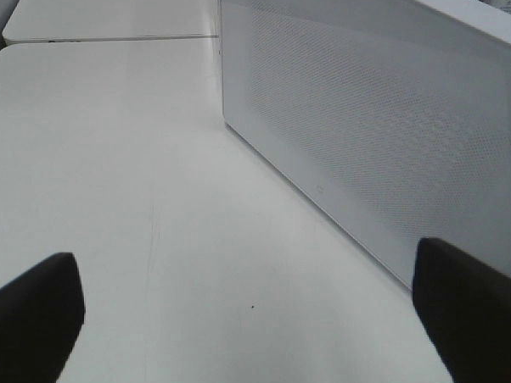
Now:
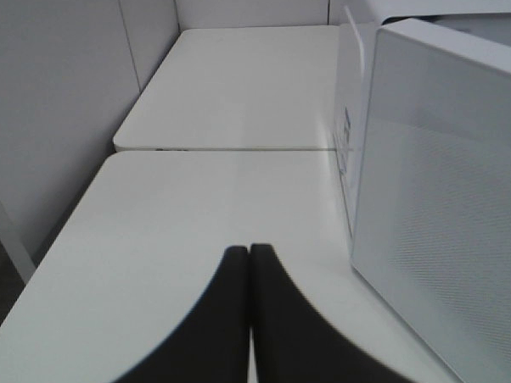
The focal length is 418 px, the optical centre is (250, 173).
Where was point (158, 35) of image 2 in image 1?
out of view
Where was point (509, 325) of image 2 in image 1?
[311, 132]
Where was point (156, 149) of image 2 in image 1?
[48, 41]
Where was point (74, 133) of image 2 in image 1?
out of view
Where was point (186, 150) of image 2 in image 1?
[78, 41]
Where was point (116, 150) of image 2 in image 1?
[7, 44]
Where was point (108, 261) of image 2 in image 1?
[16, 135]
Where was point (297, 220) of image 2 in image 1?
[184, 94]
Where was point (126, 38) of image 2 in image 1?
out of view
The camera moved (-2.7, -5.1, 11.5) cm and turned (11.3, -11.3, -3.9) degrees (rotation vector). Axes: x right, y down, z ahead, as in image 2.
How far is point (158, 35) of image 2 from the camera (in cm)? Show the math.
Match in image 1: out of view, so can't triangulate
Depth ≈ 95.3 cm
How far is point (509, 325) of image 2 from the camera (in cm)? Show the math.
Match in image 1: (311, 132)
Lens distortion: small
Without the rotation = (311, 132) rotated by (-11.3, 11.3, 3.9) degrees = (399, 222)
Parallax in x = 399 - 509 = -110 px
Pixels from centre = 399 - 250 = 149 px
Depth = (focal length * move right - pixels from centre * move ahead) / parallax = (418 * (-2.7) - 149 * 11.5) / (-110) = (-1128.6 - 1713.5) / (-110) = -2842.1 / (-110) = 25.8 cm
